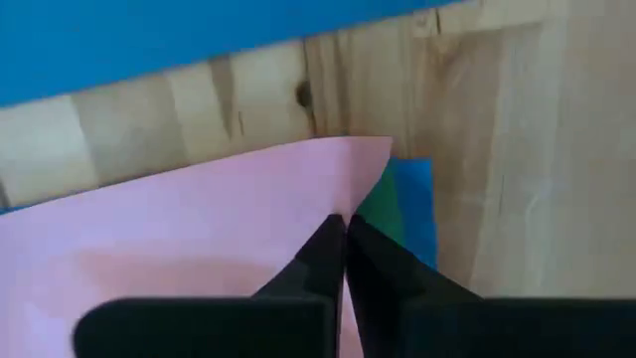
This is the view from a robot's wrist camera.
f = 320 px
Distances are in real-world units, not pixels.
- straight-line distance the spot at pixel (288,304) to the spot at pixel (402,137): 0.089 metres
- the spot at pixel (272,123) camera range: 0.117 metres
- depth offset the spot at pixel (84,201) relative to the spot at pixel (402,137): 0.025 metres
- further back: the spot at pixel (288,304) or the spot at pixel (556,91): the spot at pixel (556,91)
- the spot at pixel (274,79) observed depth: 0.112 metres
